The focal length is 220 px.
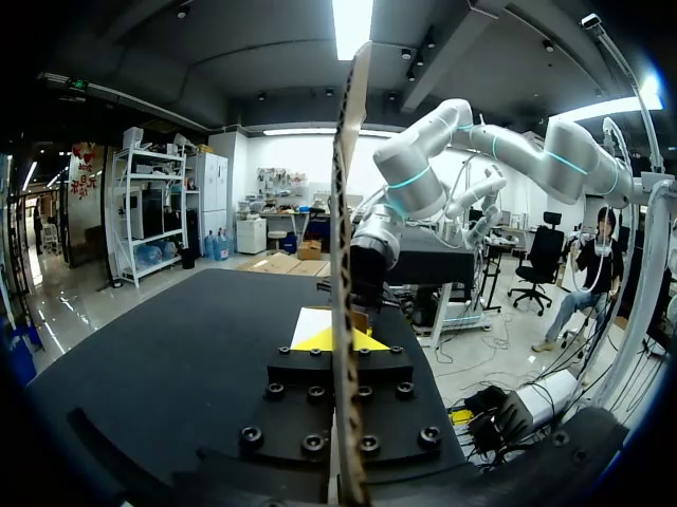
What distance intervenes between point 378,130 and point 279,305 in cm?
482.5

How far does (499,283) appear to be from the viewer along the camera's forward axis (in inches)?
108.54

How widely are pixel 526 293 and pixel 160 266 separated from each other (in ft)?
16.059

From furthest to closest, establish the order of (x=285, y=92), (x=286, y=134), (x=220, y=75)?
(x=286, y=134)
(x=285, y=92)
(x=220, y=75)

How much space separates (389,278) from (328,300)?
0.725 meters

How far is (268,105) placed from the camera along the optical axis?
4064 millimetres

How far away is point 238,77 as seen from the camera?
9.587ft

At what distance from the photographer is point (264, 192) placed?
16.029ft

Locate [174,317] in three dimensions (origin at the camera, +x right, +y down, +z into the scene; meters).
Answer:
(-0.383, 0.161, 0.391)

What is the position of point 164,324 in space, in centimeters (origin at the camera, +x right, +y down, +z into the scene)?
(-38.5, 16.9, 35.5)

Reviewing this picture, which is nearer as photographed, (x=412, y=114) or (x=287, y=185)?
(x=412, y=114)

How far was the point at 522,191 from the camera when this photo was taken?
4680 millimetres

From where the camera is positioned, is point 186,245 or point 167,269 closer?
point 167,269

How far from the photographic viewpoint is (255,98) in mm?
4002

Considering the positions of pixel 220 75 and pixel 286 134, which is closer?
pixel 220 75

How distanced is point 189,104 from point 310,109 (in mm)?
2508

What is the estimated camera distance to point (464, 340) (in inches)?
59.33

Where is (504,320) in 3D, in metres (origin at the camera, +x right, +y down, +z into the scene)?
(1.648, 0.736, 1.725)

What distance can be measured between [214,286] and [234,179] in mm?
4461

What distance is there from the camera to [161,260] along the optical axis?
8.207ft

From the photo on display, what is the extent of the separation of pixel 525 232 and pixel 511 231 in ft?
1.552

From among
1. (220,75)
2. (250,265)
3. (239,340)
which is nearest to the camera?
(239,340)

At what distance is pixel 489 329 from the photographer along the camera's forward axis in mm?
1622
